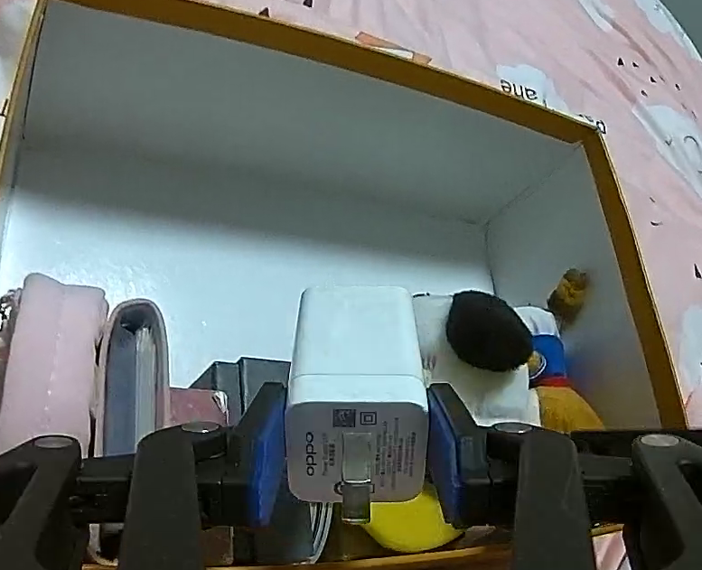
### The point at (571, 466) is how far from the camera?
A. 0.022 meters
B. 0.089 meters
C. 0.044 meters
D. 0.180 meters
B

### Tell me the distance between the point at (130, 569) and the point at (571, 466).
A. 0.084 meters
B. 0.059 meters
B

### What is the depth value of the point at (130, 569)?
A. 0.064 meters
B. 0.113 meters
A

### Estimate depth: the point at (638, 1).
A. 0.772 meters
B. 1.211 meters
B

